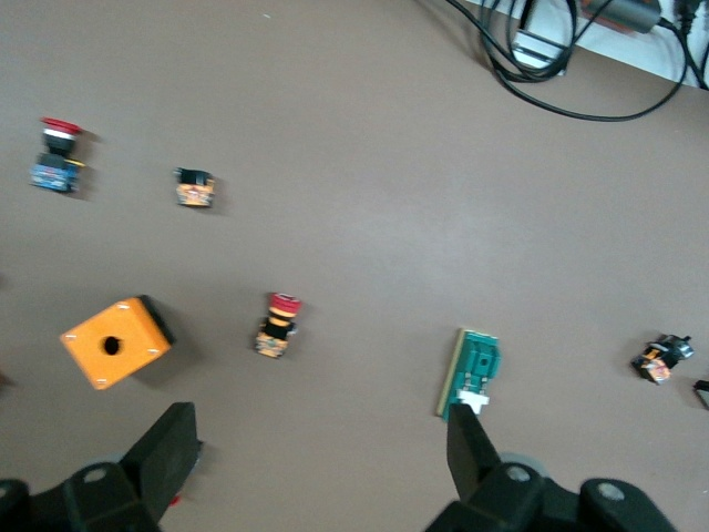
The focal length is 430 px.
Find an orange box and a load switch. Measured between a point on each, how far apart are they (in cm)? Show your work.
Orange box: pixel (114, 343), depth: about 47.2 cm
Load switch: pixel (471, 371), depth: about 53.0 cm
Gap in the image plane: about 41.2 cm
Depth gap = 53.0 - 47.2 = 5.8 cm
Total distance = sqrt(gap in the image plane^2 + depth gap^2) = sqrt(41.2^2 + 5.8^2) = 41.6 cm
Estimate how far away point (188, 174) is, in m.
0.49
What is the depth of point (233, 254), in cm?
53.0
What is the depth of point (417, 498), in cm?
57.7
